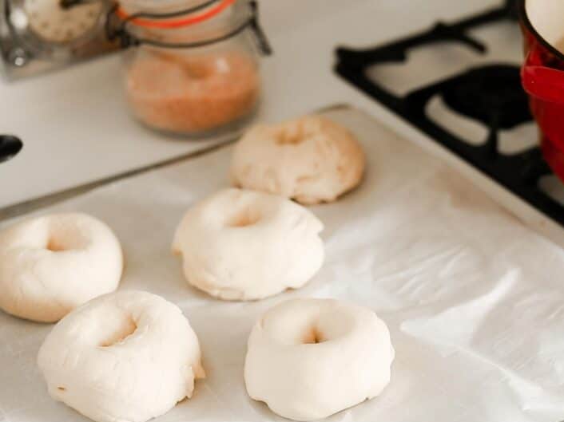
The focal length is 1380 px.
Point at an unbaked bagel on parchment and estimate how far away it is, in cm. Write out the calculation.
Position in the image: (122, 357)
Endpoints: (38, 366), (199, 349)
Span in pixels = sqrt((199 - 38)^2 + (366 - 349)^2) = 162 px
True span: about 9.1 cm
Depth = focal length * true span / span in pixels = 1380 * 9.1 / 162 = 77.5 cm
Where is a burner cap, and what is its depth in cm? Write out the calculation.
Position in the image: (489, 96)
Endpoints: (444, 86), (527, 105)
Span in pixels = sqrt((527 - 444)^2 + (105 - 86)^2) = 85 px
True span: about 6.5 cm
Depth = focal length * true span / span in pixels = 1380 * 6.5 / 85 = 105.5 cm
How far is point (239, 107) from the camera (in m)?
1.016
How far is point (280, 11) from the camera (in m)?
1.146
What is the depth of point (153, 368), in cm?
77.8
